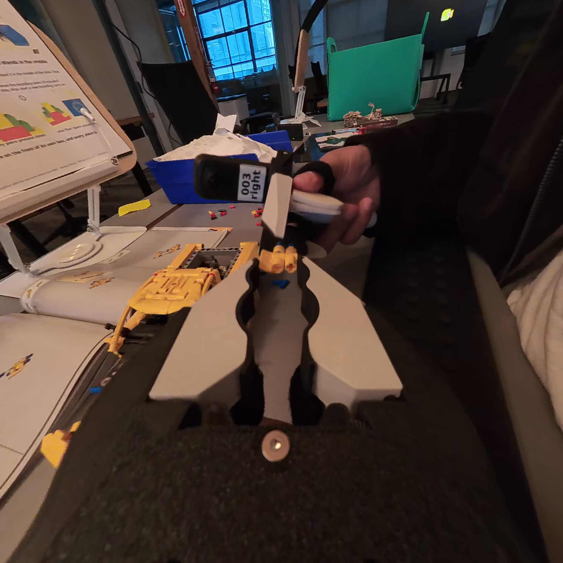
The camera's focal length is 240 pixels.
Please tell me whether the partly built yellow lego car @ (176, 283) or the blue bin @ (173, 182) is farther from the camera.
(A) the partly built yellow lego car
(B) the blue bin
B
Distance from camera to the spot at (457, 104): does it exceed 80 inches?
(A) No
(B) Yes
A
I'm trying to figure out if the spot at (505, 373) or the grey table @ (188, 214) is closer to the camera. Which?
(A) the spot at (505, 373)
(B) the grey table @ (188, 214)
A
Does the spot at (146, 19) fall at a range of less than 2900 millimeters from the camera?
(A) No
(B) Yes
A
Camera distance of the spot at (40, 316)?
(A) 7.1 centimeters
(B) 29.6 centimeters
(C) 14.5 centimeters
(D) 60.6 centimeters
B
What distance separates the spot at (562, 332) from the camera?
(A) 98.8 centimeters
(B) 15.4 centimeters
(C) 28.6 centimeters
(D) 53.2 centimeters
B
